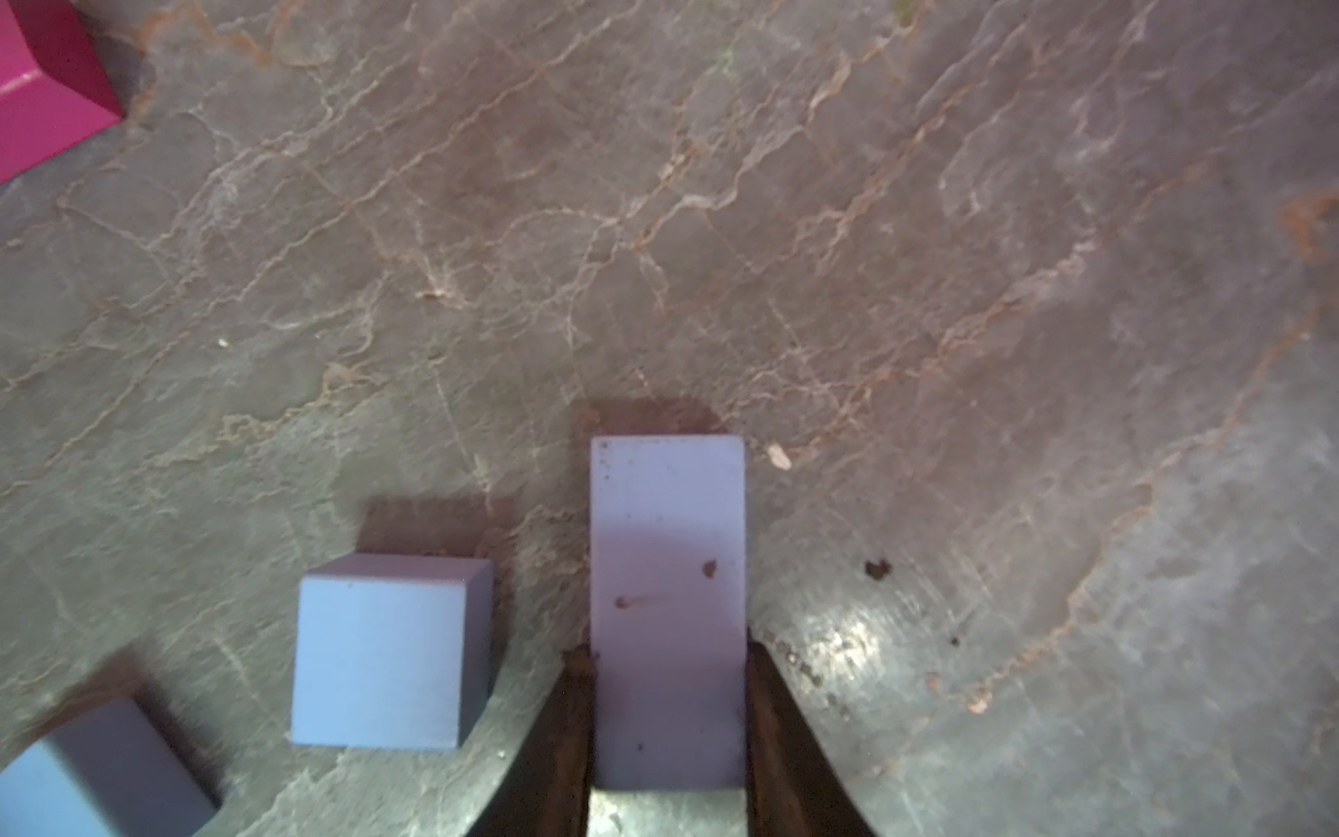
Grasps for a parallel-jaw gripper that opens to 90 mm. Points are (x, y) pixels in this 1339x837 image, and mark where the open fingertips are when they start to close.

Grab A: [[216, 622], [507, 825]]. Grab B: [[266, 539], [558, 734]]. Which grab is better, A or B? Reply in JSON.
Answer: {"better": "B", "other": "slips"}

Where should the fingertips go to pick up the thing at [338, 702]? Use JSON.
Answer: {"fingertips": [[282, 629], [544, 638]]}

